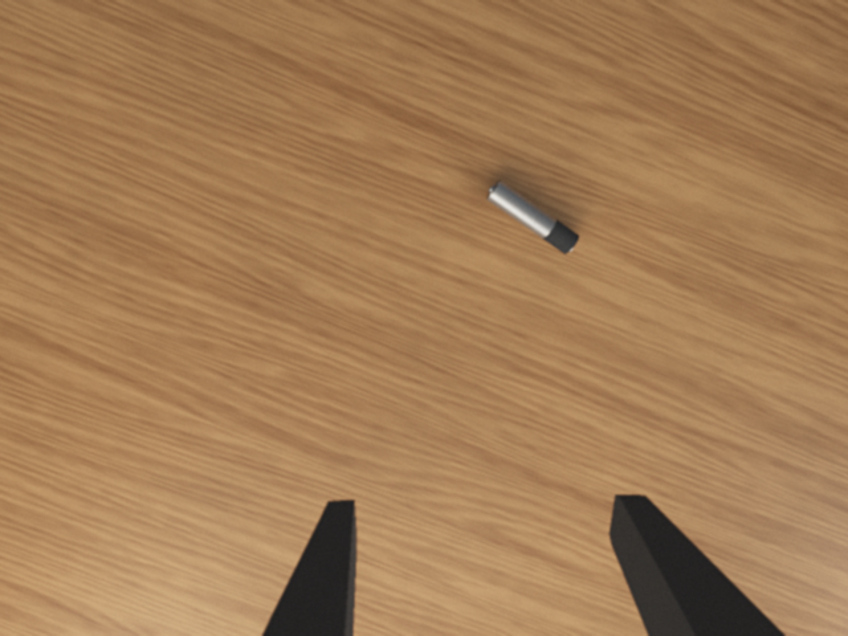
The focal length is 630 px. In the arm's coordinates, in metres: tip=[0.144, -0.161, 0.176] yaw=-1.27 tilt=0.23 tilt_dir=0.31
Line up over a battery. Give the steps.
Battery: at (533, 216)
Going straight down, the gripper lands at: (430, 330)
Error right in the picture ≈ 0.046 m
Error up in the picture ≈ 0.053 m
Picture right, in the arm's axes = (cos(yaw), sin(yaw)) = (cos(-1.27), sin(-1.27)) = (0.296, -0.955)
Picture up, in the arm's axes = (-sin(yaw), cos(yaw)) = (0.955, 0.296)
Move = error right × picture right + error up × picture up = 0.046 × (0.296, -0.955) + 0.053 × (0.955, 0.296) = (0.064, -0.028) m
Target = tip + move = (0.144, -0.161) + (0.064, -0.028) = (0.208, -0.189) m
Distance to move = √(0.064² + (-0.028)²) = 0.070 m
Lined up already (within 0.02 m)? 0.070 ≥ 0.02, so no
